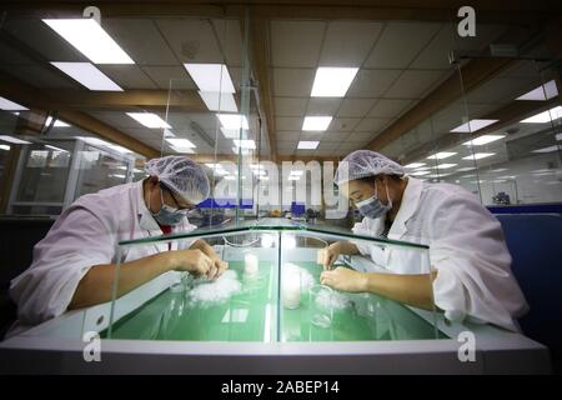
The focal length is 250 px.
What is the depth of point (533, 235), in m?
0.872
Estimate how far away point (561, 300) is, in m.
0.791
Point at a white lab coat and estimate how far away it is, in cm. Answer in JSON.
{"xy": [85, 249], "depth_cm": 72.1}
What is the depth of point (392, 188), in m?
0.996
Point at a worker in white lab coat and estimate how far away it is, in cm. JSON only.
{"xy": [100, 234], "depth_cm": 78.5}
